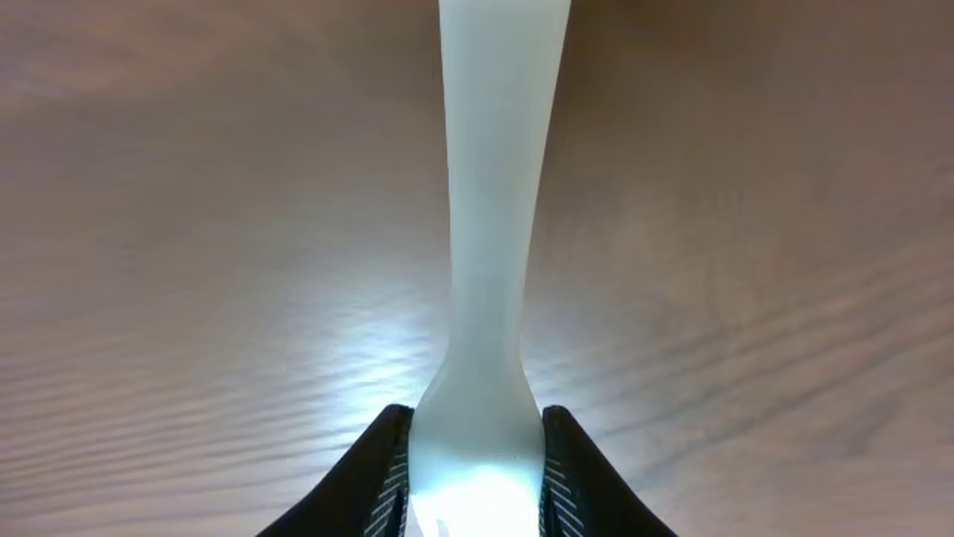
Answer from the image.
How far off is the white spoon at (474, 448) from whoever took this picture? -> approximately 3.7 inches
